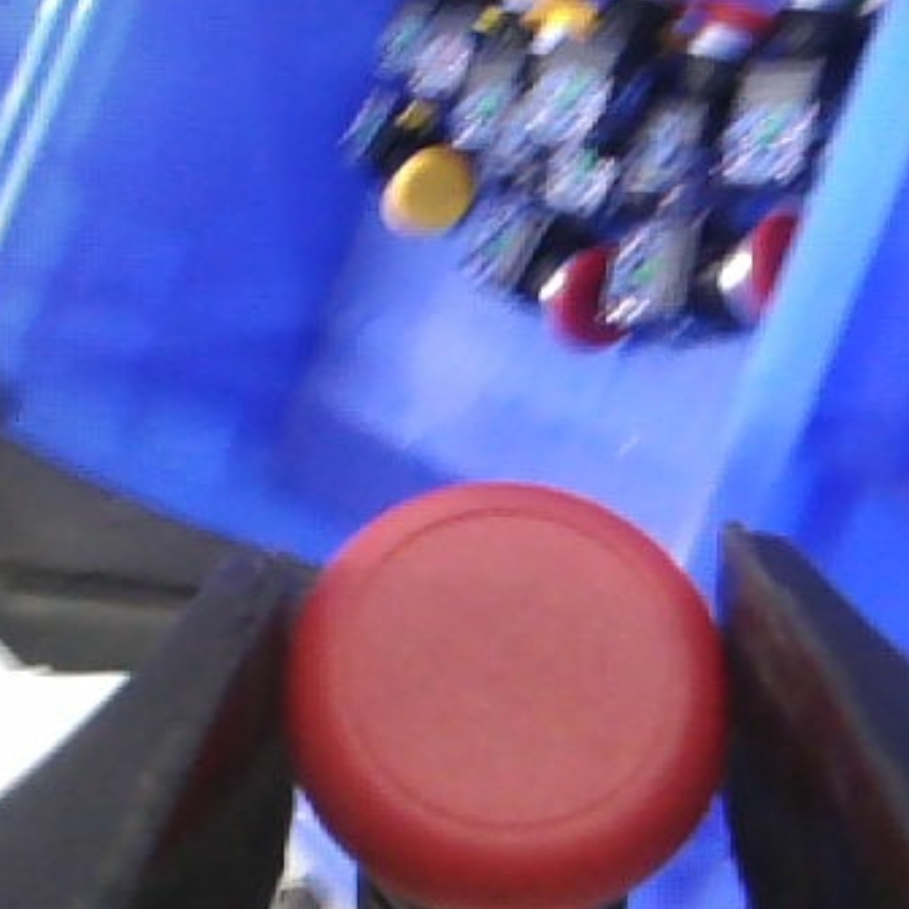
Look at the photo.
- First claim: the red domed plastic push-button seen at (504, 693) is nearer the camera than the yellow button seen at (426, 198). Second claim: the yellow button seen at (426, 198) is nearer the camera than the red domed plastic push-button seen at (504, 693). Which is true, the first claim or the second claim?
a: the second claim b: the first claim
- b
- Is it correct to say that the red domed plastic push-button seen at (504, 693) sits farther from the camera than the yellow button seen at (426, 198)?
a: yes b: no
- b
